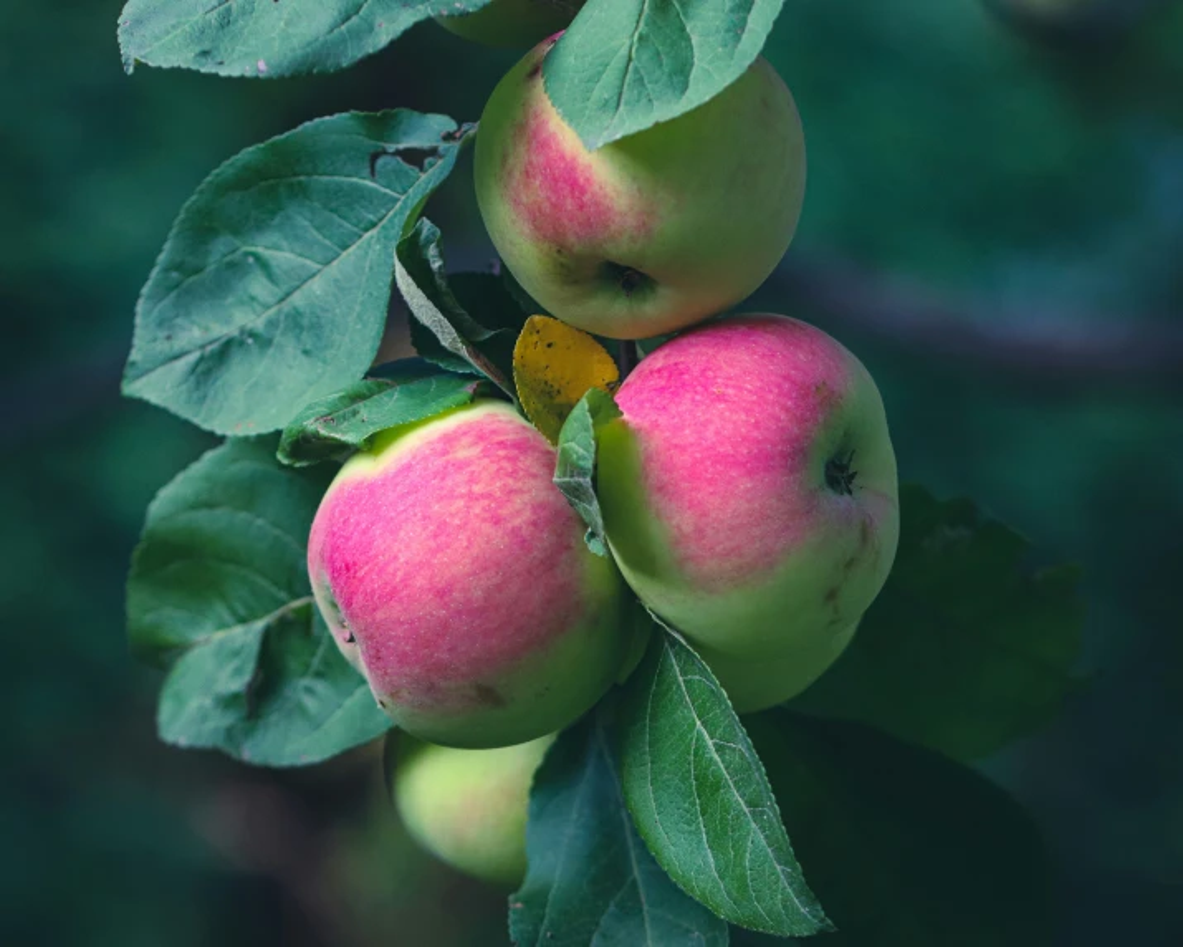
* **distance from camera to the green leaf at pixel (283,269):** 34 cm
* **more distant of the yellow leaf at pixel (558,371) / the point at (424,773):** the point at (424,773)
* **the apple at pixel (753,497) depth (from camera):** 29 cm
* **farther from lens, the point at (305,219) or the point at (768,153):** the point at (305,219)
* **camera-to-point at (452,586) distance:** 30 cm
